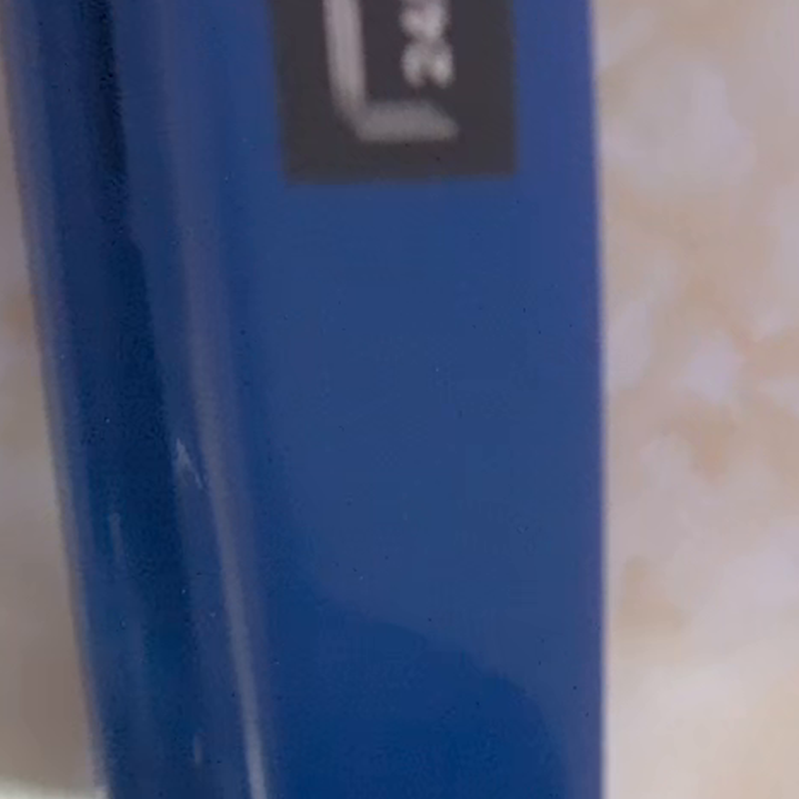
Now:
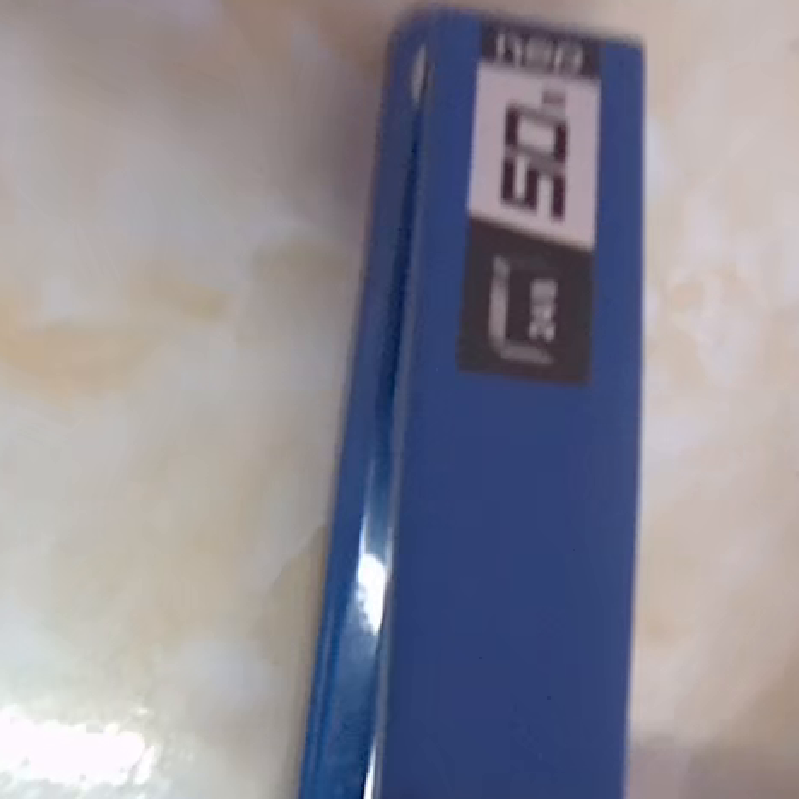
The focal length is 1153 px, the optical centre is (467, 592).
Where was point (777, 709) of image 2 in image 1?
out of view
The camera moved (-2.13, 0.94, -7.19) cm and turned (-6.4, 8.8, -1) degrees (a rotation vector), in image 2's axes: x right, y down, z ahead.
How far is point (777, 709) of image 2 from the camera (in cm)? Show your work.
Same point in image 1: out of view, so can't triangulate
Estimated depth ~ 27.4 cm
